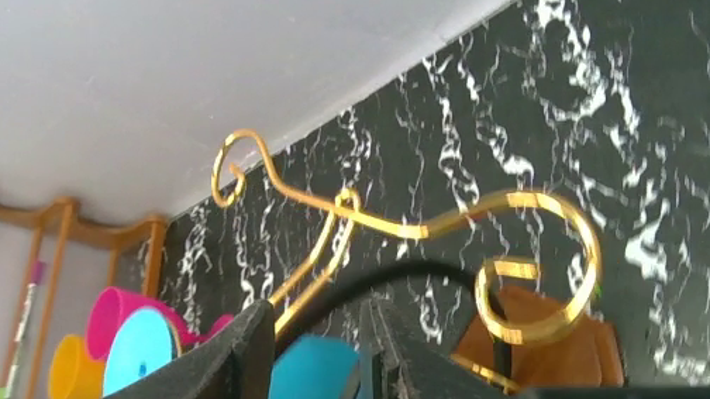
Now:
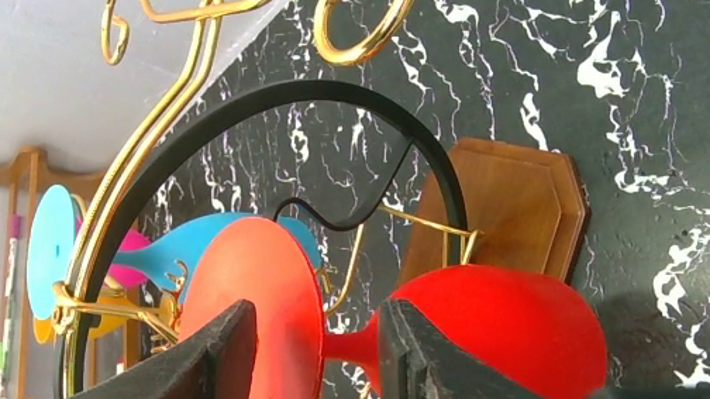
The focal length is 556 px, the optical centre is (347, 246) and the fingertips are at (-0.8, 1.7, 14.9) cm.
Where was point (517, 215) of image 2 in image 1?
[558, 371]
